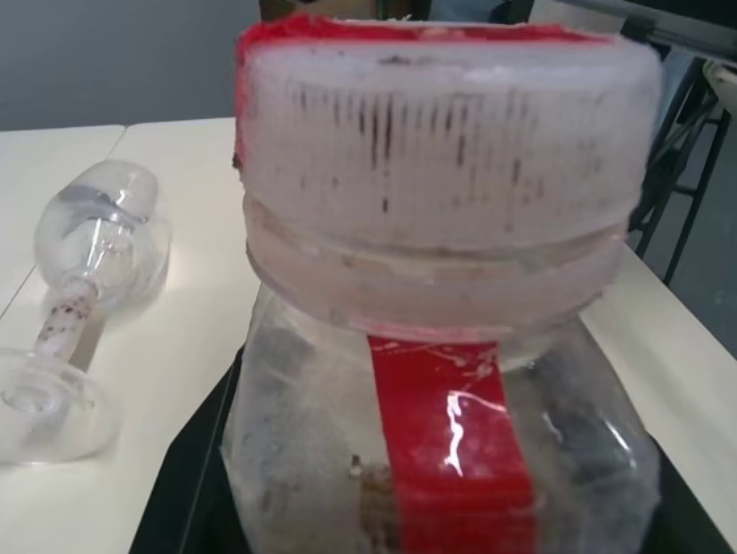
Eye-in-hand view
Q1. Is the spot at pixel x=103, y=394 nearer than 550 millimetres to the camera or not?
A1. yes

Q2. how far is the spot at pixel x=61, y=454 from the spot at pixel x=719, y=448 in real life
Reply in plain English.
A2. Taking depth into account, the spot at pixel x=719, y=448 and the spot at pixel x=61, y=454 are 299 millimetres apart.

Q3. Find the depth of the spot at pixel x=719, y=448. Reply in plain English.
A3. The depth of the spot at pixel x=719, y=448 is 240 millimetres.

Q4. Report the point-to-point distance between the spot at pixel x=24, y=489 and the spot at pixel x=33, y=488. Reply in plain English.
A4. Measured point to point, the spot at pixel x=24, y=489 and the spot at pixel x=33, y=488 are 4 millimetres apart.

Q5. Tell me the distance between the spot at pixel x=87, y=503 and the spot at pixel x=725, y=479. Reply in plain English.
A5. The distance separating the spot at pixel x=87, y=503 and the spot at pixel x=725, y=479 is roughly 274 millimetres.

